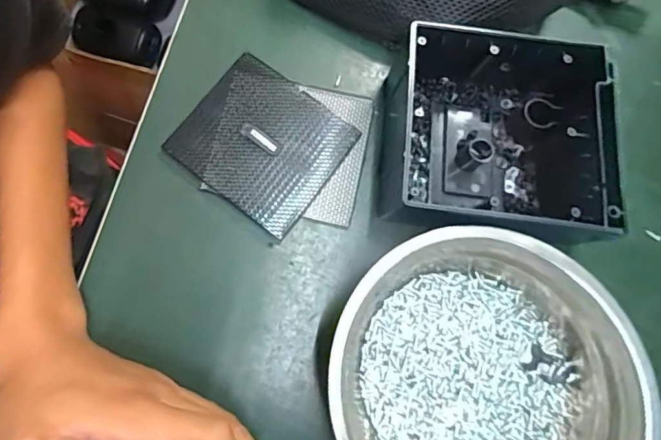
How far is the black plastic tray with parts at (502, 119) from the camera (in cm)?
33.6
